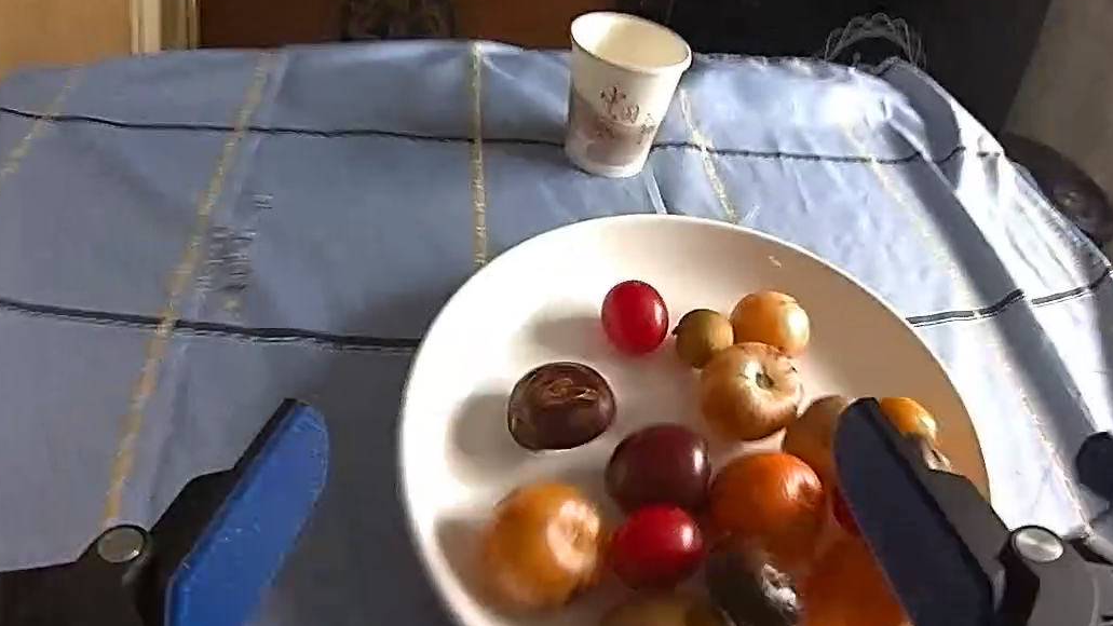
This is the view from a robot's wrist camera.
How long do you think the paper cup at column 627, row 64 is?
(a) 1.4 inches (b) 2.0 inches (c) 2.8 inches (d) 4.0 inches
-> (d) 4.0 inches
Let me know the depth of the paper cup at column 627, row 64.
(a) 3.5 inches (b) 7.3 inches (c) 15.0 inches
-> (c) 15.0 inches
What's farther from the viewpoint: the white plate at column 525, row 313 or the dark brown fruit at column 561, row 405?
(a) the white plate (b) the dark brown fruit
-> (a) the white plate
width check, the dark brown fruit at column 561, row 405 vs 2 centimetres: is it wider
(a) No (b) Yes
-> (b) Yes
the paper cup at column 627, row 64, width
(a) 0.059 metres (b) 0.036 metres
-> (a) 0.059 metres
